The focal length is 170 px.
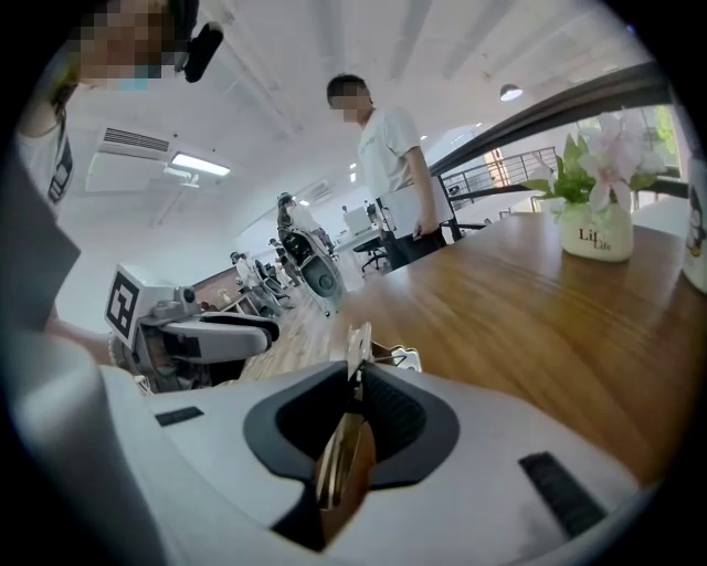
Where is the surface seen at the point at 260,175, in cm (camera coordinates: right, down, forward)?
(-222.9, -244.9, 325.0)

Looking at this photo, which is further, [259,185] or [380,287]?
[259,185]

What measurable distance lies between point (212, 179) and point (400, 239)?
438.0cm

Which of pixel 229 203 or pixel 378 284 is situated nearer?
pixel 378 284

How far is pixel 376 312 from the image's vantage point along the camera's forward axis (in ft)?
0.988

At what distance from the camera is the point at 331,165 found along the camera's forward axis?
11.224 ft

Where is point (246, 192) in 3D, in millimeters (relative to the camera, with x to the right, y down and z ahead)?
(-2630, -2101, 3388)

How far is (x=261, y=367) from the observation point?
171.7cm

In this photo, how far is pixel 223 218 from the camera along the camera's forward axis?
3584 mm

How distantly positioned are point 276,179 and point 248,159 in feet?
2.864

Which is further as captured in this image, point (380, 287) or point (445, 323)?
point (380, 287)

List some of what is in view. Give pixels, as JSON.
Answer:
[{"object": "clip", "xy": [357, 352]}]

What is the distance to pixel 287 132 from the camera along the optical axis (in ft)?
9.108

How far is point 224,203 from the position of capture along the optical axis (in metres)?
3.416

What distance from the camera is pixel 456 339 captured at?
0.540ft

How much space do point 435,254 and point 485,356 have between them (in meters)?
0.321

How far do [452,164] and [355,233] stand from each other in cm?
134.7

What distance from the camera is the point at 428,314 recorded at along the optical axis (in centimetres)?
22.8
